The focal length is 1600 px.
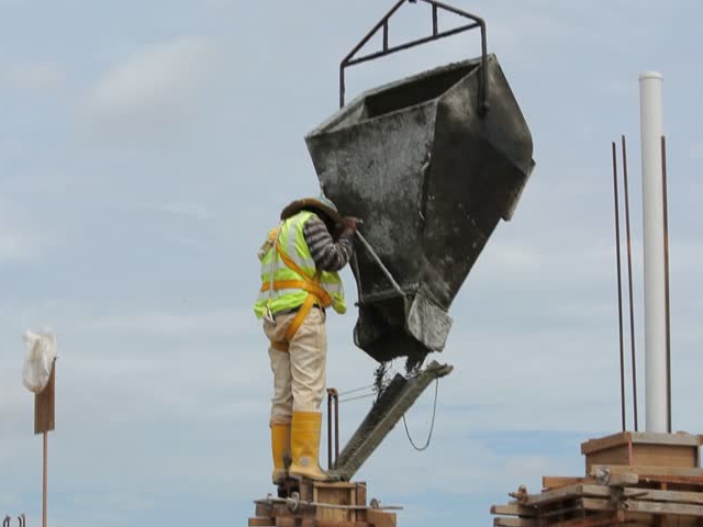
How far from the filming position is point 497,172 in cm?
1457

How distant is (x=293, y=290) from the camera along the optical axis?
13.6m

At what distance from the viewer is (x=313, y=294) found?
13656 millimetres

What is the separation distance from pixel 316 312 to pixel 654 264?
2914mm

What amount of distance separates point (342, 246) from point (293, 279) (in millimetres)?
499

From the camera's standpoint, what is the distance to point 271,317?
13671 mm

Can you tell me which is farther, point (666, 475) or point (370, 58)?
point (370, 58)

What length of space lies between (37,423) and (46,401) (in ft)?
0.71

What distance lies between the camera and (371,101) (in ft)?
50.1

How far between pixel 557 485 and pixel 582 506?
619 millimetres

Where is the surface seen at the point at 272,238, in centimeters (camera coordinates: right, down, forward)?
(-68, -21, 1380)

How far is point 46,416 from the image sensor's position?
1387cm

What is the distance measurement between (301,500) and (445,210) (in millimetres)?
2877

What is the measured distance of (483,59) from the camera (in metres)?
14.2

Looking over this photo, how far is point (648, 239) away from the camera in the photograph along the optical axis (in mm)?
13754

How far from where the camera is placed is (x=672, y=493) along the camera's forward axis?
12.6 metres

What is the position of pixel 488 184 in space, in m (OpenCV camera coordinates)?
(1.25, -0.72, 14.56)

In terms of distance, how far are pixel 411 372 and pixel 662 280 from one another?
2409 mm

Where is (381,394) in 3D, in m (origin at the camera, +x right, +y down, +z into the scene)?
(0.27, 1.19, 14.52)
